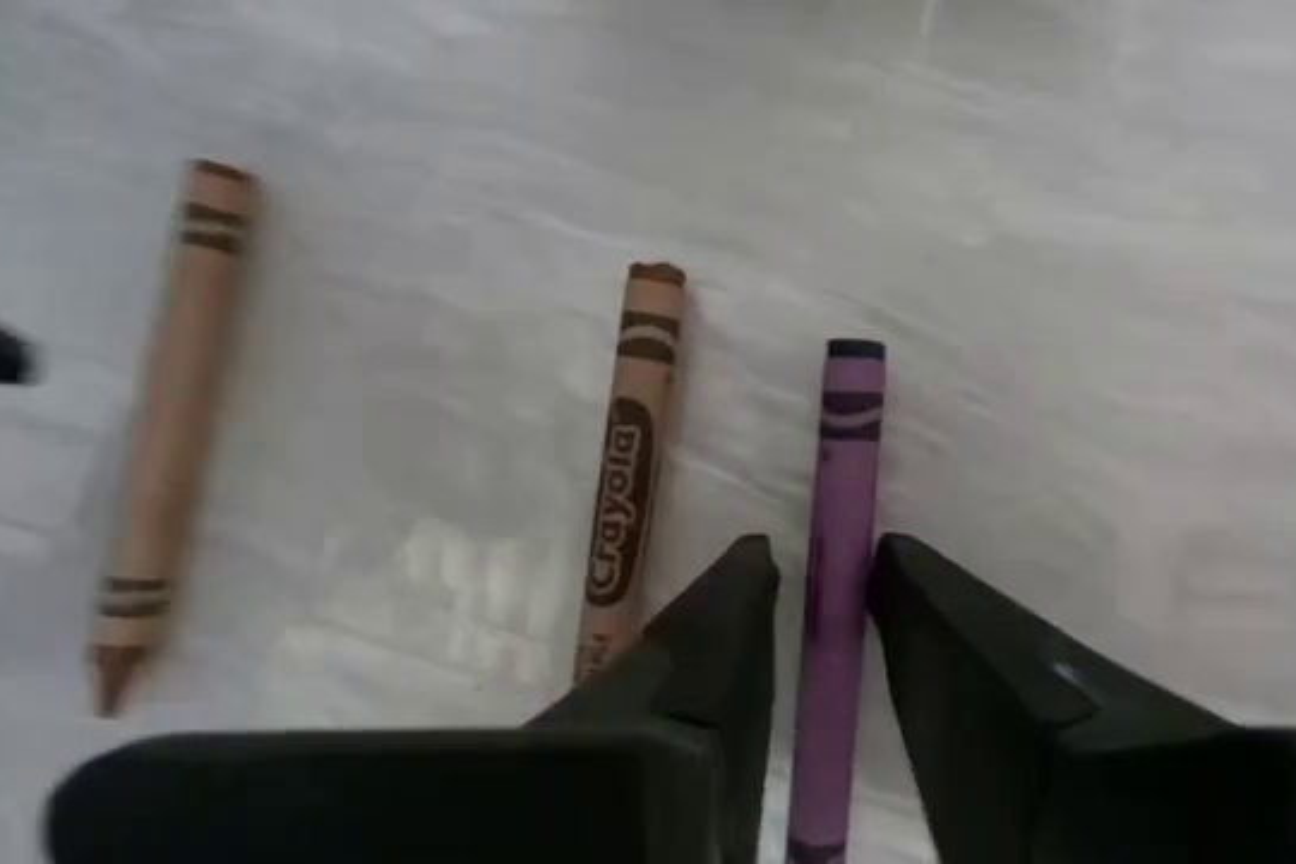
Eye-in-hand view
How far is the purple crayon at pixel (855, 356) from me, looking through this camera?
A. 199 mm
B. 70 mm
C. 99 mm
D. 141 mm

C

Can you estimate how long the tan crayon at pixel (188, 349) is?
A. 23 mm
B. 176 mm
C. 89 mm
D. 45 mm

C

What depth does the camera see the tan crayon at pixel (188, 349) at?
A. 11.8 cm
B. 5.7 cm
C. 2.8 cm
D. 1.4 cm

A

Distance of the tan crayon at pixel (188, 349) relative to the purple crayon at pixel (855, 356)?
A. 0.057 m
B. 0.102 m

B

